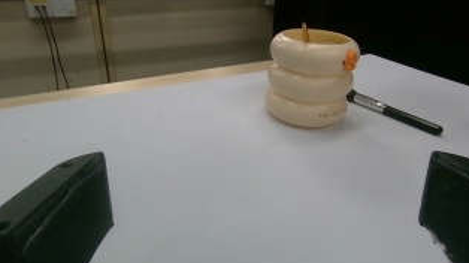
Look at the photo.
Q: Is the breadth of the cream holder at pixel (309,73) smaller than 8.9 inches?
a: No
b: Yes
A: b
Q: depth of the cream holder at pixel (309,73)
a: 8.7 inches
b: 5.5 inches
c: 13.9 inches
A: c
